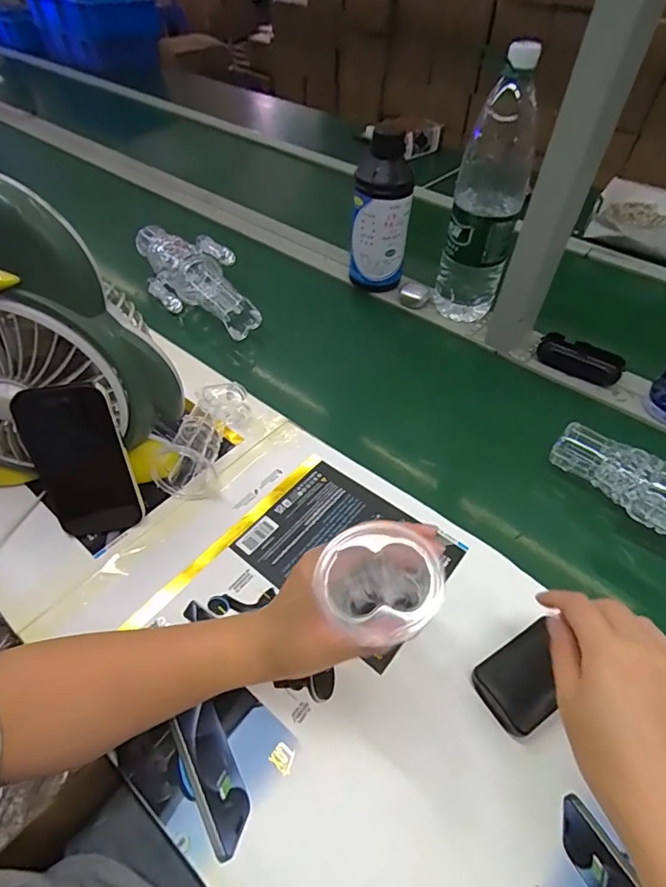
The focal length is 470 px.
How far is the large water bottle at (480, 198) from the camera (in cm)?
62.6
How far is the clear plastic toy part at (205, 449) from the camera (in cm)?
51.6
